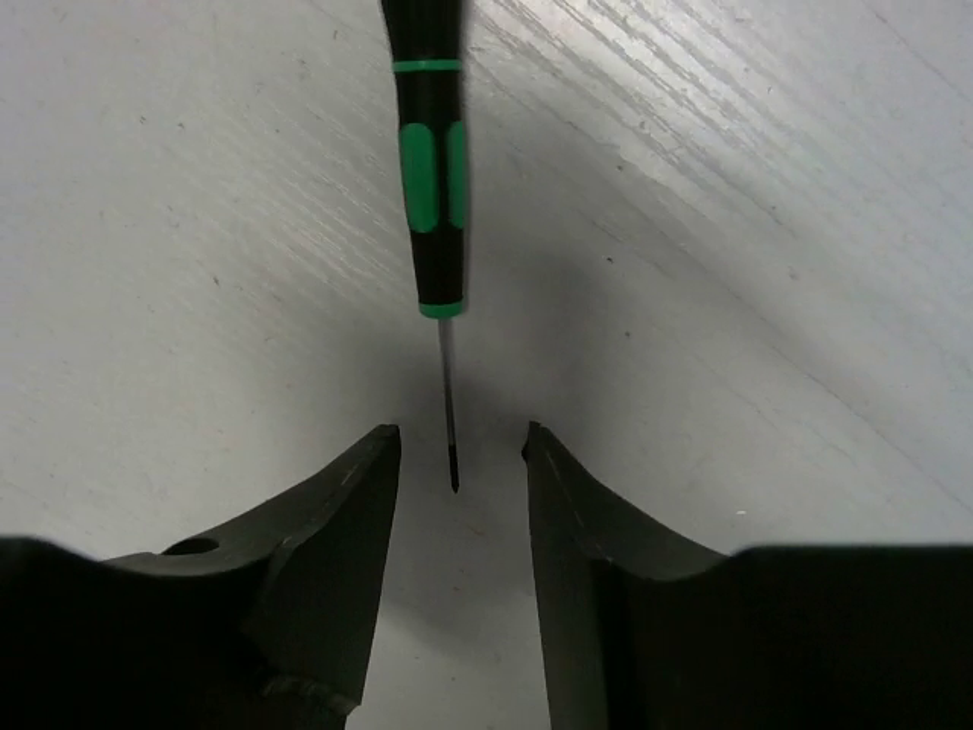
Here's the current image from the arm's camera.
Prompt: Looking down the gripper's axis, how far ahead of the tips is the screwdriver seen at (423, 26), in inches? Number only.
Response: 1.5

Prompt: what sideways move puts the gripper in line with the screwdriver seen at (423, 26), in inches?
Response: 0.2 left

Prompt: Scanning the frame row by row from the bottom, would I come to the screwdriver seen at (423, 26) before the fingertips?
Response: no

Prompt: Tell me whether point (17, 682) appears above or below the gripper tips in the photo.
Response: below

